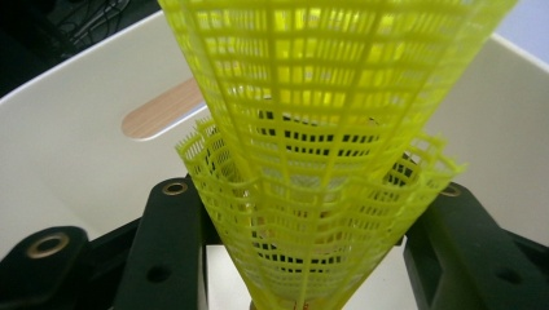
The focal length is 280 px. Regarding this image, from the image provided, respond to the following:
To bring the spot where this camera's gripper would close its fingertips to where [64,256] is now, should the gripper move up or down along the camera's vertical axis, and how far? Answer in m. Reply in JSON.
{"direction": "down", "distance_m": 0.018}

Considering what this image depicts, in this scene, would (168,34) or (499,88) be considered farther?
(168,34)

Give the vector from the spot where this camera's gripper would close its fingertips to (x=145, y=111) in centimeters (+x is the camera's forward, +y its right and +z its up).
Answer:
(4.0, -8.0, 2.6)

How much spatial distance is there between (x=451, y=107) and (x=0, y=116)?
0.623ft

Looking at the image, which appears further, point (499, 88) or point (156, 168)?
point (156, 168)

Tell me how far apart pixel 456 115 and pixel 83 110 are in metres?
0.169

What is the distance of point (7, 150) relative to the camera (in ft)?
0.397

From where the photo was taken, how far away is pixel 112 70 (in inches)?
5.08

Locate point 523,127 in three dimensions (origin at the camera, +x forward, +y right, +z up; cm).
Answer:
(9.6, 8.6, 1.0)

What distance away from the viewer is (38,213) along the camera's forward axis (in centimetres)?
13.4

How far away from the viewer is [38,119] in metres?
0.124

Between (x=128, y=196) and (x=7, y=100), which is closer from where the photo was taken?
(x=7, y=100)

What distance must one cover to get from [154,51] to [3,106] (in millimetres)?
65

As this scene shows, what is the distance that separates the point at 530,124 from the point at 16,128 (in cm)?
20.0

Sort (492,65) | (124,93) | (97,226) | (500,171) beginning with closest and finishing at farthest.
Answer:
(492,65)
(500,171)
(124,93)
(97,226)

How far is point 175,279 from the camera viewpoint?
0.169 ft

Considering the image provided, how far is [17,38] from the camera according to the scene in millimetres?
977

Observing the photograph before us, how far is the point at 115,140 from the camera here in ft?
0.496

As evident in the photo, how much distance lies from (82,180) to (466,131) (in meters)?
0.187

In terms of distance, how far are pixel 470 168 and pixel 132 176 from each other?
0.178 m

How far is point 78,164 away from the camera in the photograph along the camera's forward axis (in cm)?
14.4

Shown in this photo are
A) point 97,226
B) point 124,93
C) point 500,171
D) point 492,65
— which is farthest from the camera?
point 97,226

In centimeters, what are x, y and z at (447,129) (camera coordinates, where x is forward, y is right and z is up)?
(12.7, 7.9, 1.2)

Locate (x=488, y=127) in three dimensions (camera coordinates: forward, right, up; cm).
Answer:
(10.8, 8.3, 1.1)

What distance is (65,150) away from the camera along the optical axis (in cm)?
13.7

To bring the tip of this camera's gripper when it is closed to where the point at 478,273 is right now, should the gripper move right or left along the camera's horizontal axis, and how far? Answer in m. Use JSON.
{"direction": "right", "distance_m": 0.029}

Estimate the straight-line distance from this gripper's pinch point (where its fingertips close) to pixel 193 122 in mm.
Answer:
90
